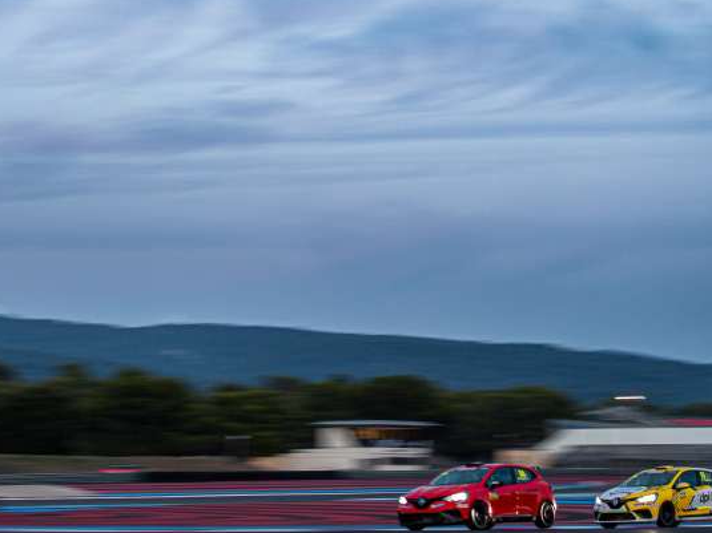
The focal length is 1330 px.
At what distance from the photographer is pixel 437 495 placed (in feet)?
78.8

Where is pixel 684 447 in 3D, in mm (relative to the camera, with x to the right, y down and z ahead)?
(19702, 10850, 79625)

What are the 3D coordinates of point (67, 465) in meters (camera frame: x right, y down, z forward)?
(-16.18, 11.19, 74.38)

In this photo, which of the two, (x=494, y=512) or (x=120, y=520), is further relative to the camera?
(x=120, y=520)

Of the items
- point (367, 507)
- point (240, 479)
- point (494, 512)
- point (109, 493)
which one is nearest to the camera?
point (494, 512)

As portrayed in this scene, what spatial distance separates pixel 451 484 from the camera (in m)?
24.5

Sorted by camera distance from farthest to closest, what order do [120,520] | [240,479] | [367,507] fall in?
[240,479], [367,507], [120,520]

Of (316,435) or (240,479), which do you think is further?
(316,435)

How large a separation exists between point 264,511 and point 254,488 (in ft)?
60.6

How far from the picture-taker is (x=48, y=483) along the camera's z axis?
184 feet

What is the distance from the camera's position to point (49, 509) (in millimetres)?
35382

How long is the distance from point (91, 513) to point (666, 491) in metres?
14.9

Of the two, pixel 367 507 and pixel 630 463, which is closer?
pixel 367 507

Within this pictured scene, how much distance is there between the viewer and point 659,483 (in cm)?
2537

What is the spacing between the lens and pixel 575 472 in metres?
65.2

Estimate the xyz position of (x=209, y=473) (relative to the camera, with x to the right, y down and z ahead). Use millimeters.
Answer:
(-6338, 8989, 57486)

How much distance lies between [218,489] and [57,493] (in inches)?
308

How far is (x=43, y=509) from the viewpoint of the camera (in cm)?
3548

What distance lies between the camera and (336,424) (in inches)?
3015

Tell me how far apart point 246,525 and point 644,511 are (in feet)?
28.1

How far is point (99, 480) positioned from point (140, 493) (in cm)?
981

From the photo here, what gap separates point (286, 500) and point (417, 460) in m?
31.9

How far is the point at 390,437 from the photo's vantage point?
256 feet
